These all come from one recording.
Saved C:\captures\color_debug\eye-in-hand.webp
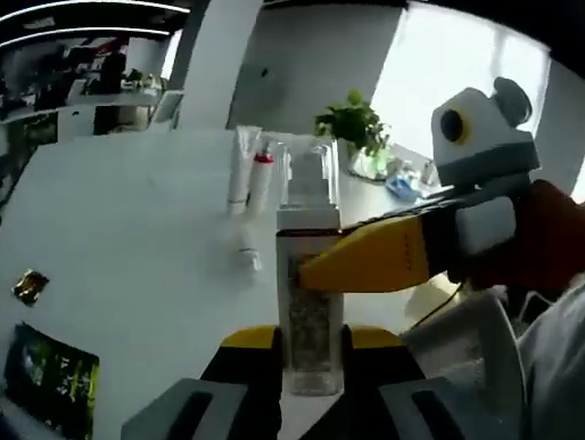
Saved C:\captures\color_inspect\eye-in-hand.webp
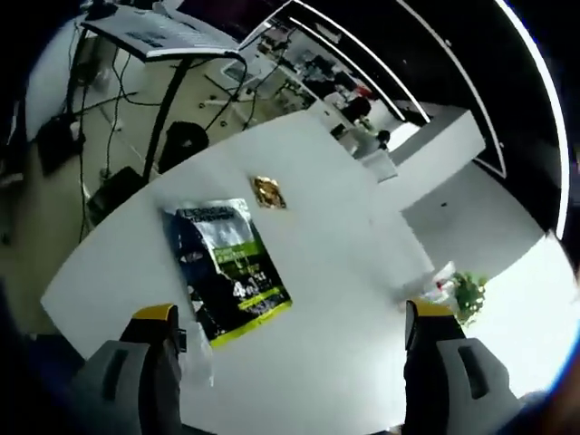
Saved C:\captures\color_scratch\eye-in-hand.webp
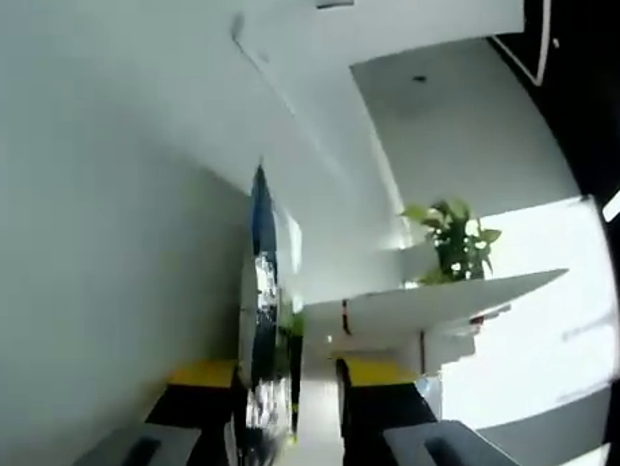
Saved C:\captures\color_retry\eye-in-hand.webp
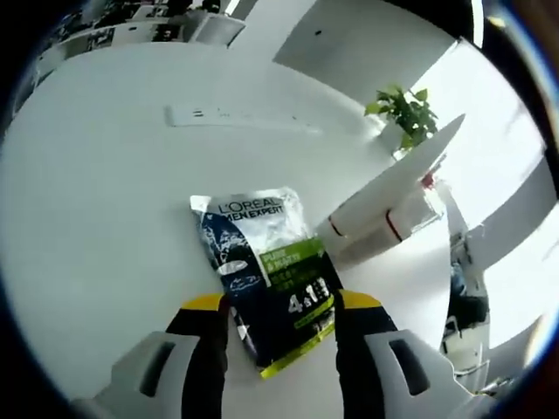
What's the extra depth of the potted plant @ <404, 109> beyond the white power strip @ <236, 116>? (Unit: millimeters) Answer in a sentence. Relative to the white power strip @ <236, 116>, the potted plant @ <404, 109> is further back by 350 mm.
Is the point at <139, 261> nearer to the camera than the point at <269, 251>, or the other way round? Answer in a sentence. Of the two, the point at <269, 251> and the point at <139, 261>, the one nearest the camera is the point at <139, 261>.
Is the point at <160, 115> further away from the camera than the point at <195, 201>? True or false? true
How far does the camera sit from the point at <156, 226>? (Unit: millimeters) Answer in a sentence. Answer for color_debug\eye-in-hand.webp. Along the camera's viewing axis, the point at <156, 226> is 397 mm out.
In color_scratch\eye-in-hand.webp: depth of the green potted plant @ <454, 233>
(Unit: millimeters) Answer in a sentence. The green potted plant @ <454, 233> is at a depth of 845 mm.
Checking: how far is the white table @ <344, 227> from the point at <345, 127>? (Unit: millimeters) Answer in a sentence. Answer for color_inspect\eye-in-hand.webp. Between the white table @ <344, 227> and the point at <345, 127>, the distance is 2142 mm.
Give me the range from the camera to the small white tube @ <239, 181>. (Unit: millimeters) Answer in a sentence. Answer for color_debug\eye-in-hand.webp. The small white tube @ <239, 181> appears at a camera distance of 456 mm.
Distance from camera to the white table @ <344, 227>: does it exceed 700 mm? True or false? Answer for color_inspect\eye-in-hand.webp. false
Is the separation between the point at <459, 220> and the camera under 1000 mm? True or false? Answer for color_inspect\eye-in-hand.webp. false
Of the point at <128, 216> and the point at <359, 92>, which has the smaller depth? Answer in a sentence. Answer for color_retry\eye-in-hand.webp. Of the point at <128, 216> and the point at <359, 92>, the shallower in depth is the point at <128, 216>.
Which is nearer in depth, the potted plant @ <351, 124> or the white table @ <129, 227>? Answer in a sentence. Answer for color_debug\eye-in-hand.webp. The potted plant @ <351, 124> and the white table @ <129, 227> differ in depth, and the closer of them is the white table.
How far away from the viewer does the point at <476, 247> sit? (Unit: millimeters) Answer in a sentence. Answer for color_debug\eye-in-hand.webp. The picture puts the point at <476, 247> at a depth of 78 mm.
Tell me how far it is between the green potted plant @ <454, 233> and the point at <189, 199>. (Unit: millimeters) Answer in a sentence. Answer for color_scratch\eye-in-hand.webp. The segment joining the green potted plant @ <454, 233> and the point at <189, 199> has a length of 893 mm.
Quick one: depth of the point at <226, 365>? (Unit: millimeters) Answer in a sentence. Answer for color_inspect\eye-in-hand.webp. The estimated depth of the point at <226, 365> from the camera is 132 mm.
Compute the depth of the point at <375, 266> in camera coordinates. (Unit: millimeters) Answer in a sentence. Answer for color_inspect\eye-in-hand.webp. In camera coordinates, the point at <375, 266> has a depth of 446 mm.
